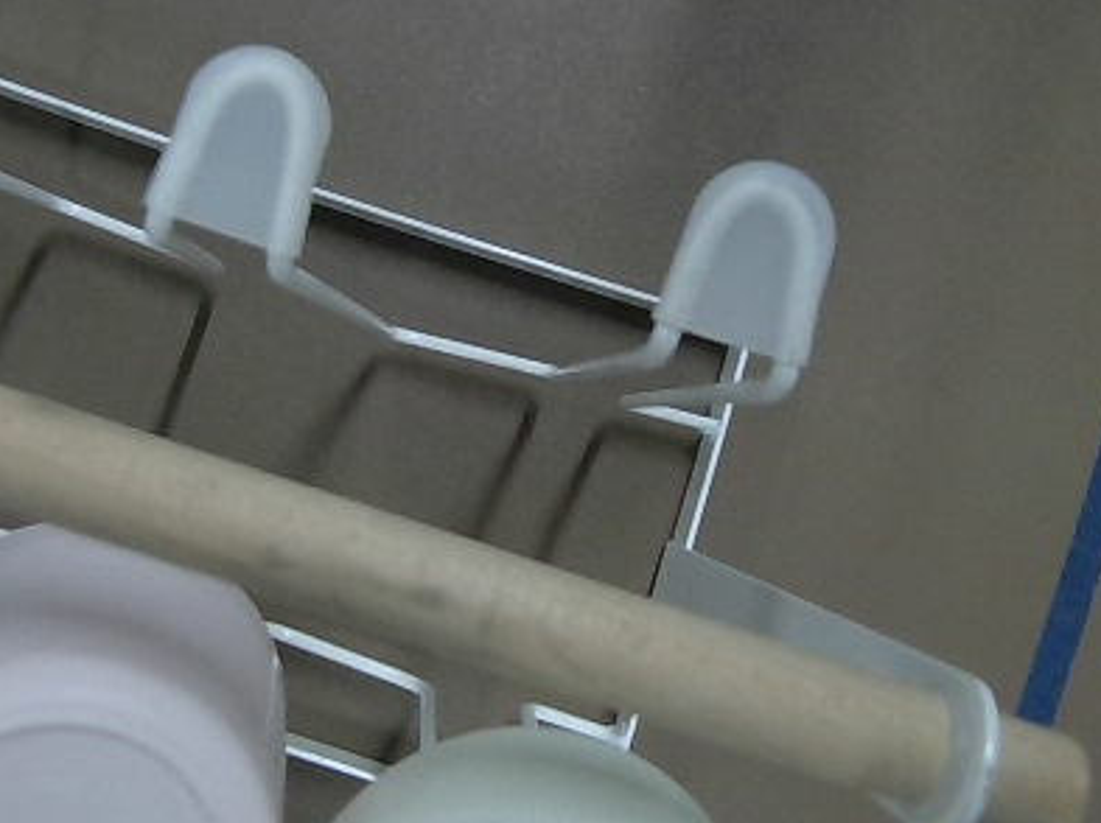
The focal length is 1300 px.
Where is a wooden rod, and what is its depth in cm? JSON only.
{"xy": [536, 622], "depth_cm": 14.8}
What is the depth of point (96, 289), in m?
0.320
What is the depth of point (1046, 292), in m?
0.334
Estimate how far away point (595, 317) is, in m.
0.327
